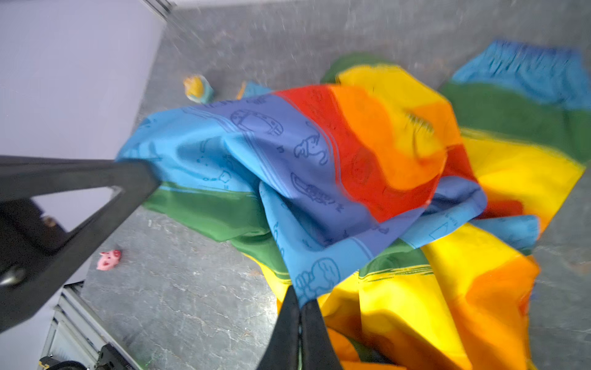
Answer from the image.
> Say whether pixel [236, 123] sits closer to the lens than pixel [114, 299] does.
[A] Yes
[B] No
[A]
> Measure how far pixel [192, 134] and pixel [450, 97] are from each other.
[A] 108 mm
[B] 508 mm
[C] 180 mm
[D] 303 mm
[D]
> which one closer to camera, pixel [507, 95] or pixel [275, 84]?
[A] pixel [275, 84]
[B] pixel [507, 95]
[B]
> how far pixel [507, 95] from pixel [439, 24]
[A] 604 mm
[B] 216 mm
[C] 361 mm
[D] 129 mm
[D]
